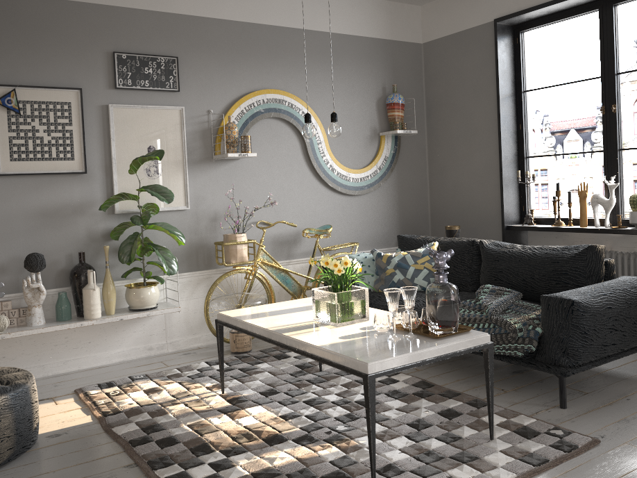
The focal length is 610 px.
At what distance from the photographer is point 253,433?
10.1ft

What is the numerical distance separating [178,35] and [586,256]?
11.0 feet

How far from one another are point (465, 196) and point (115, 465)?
407 centimetres

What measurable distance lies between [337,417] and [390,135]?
11.0 feet

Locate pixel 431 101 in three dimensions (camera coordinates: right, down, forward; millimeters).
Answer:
(1140, -1377, 6103)

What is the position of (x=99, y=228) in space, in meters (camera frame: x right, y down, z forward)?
(-1.60, -0.08, 4.48)

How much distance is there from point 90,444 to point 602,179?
39331 millimetres

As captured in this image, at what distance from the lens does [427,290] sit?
2.87m

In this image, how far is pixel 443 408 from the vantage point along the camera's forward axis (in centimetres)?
327

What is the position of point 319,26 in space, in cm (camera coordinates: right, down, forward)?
(1, -192, 545)

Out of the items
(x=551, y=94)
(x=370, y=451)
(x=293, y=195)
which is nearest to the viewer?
(x=370, y=451)

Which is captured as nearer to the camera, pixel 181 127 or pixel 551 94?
pixel 181 127

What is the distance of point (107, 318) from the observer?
4.25 m

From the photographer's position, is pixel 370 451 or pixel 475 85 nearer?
pixel 370 451

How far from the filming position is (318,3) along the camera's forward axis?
17.8ft

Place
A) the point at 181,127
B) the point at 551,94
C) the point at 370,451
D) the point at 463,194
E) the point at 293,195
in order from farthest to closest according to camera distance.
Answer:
the point at 551,94
the point at 463,194
the point at 293,195
the point at 181,127
the point at 370,451

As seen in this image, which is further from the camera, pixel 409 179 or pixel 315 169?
pixel 409 179

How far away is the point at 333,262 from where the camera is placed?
121 inches

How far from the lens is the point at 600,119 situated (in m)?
37.2

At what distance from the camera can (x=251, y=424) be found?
126 inches

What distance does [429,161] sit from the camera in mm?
6208

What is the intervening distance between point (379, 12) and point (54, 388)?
428 centimetres

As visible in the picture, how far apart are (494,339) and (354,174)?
2.60m
